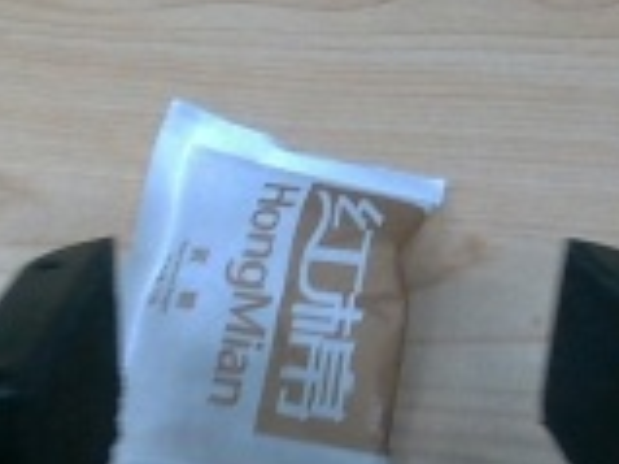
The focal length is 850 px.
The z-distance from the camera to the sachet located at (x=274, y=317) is 12.4 cm.
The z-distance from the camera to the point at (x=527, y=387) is 12.9 cm.
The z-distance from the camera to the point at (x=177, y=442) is 11.6 cm.
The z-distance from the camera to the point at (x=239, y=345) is 12.2 cm.
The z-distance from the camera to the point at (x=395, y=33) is 17.0 cm.
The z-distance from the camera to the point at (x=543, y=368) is 13.1 cm.
